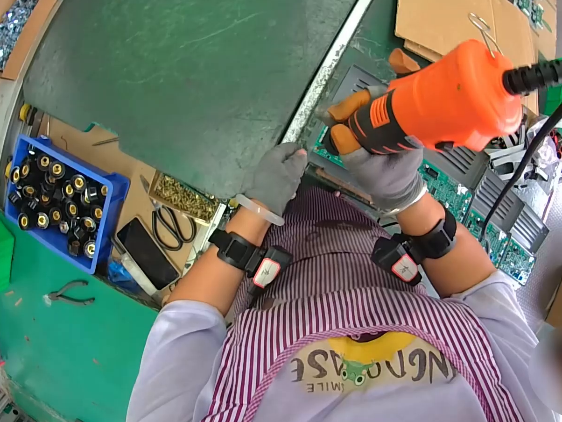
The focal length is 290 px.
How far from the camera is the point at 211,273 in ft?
1.099

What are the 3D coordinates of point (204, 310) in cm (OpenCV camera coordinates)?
(-8.9, 11.5, 30.9)

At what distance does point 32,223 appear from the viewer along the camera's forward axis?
0.464 m

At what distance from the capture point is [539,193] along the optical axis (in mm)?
520

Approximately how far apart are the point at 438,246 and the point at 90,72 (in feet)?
2.067

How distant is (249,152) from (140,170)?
0.804 ft

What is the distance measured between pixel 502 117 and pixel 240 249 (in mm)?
301

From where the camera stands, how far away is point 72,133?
19.43 inches

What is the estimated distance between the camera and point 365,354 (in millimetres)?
220

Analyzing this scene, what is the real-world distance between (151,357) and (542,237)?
0.810m

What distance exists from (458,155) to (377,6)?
0.319 m

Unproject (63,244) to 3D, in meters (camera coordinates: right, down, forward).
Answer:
(-0.480, 0.073, 0.494)

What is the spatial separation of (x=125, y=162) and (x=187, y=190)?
15.9cm

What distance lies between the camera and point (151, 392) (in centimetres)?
20.0

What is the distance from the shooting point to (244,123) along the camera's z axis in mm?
447

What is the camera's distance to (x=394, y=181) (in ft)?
0.730

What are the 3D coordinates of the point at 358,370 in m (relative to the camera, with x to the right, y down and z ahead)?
(0.066, 0.136, 0.212)

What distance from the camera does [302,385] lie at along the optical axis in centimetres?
19.5
